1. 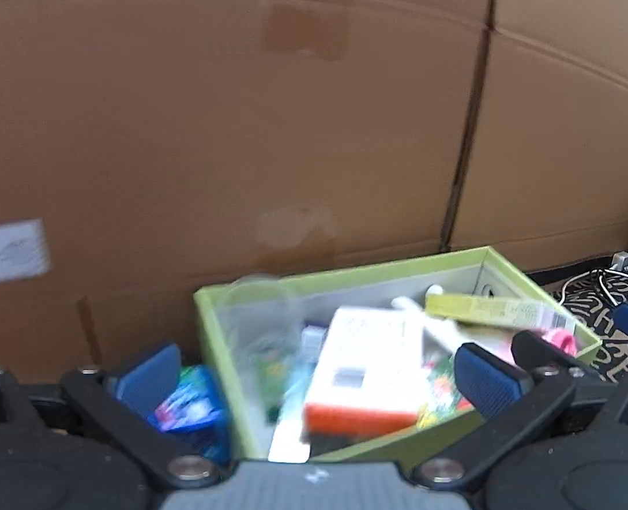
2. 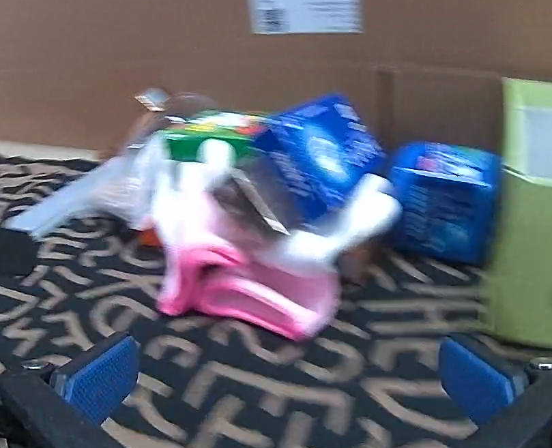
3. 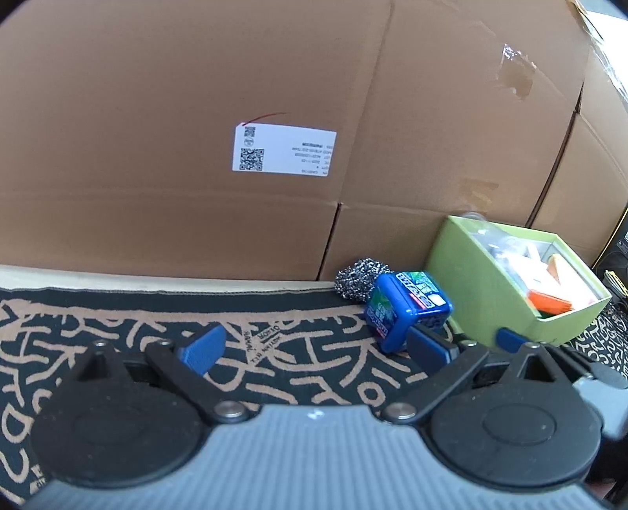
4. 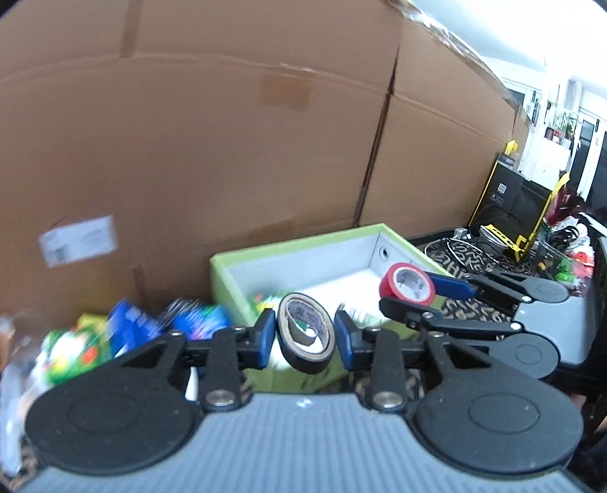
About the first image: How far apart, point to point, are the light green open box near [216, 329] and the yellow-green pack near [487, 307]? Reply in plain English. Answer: The segment joining the light green open box near [216, 329] and the yellow-green pack near [487, 307] has a length of 20.9 cm.
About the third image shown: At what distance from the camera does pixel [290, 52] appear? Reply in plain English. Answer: Pixel [290, 52] appears at a camera distance of 17.3 cm.
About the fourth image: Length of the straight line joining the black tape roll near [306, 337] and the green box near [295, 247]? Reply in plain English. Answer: Measured in 3D, the distance from the black tape roll near [306, 337] to the green box near [295, 247] is 24.2 cm.
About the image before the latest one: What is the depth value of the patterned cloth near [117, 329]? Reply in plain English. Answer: By my estimate, the patterned cloth near [117, 329] is 19.2 cm from the camera.
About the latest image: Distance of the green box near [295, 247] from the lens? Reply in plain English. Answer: Along the camera's viewing axis, the green box near [295, 247] is 37.3 cm out.
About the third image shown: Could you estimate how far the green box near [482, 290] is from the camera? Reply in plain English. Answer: The camera is separated from the green box near [482, 290] by 24.7 cm.
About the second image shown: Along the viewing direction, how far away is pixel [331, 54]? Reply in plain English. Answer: The range from the camera to pixel [331, 54] is 36.0 cm.
